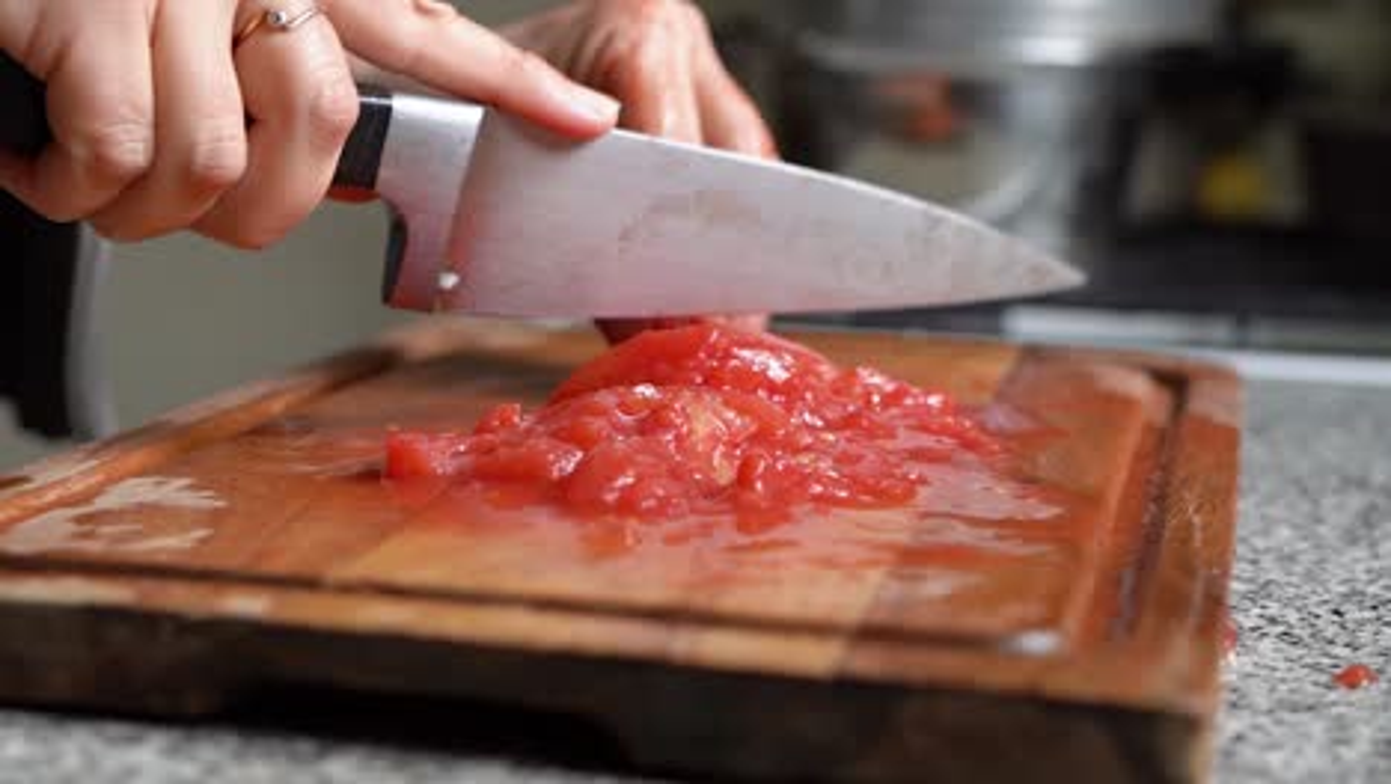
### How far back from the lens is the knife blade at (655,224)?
roughly 81.7 cm

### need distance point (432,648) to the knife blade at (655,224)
roughly 23.6 cm

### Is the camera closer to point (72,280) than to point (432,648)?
no

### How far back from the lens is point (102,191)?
roughly 71.9 cm

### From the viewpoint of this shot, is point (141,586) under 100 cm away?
yes

